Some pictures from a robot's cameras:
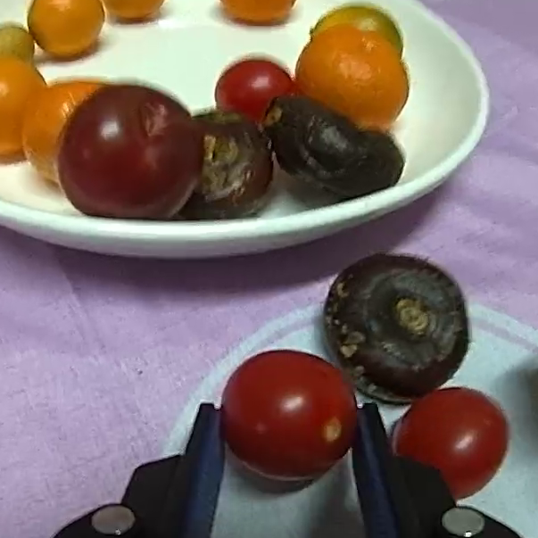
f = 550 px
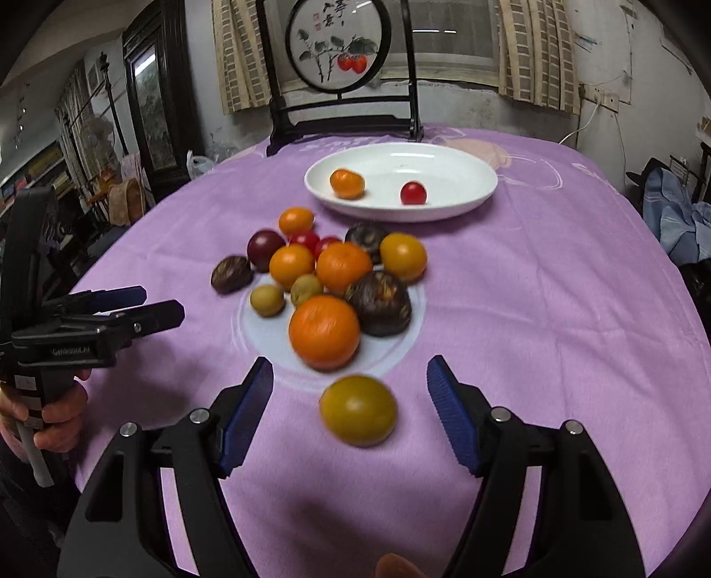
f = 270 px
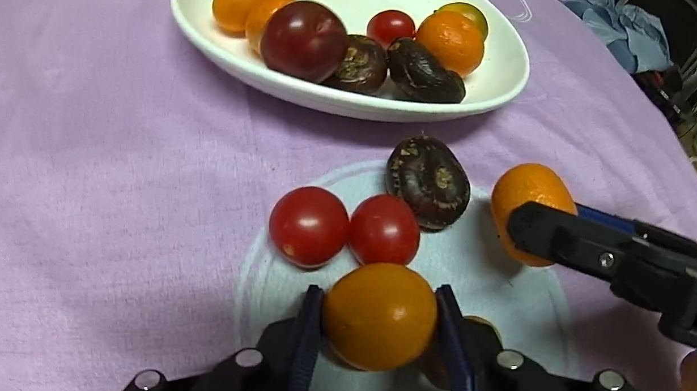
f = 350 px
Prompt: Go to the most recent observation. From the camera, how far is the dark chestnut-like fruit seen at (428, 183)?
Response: about 150mm

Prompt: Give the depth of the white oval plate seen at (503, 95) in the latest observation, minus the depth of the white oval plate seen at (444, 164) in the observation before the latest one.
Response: -205mm

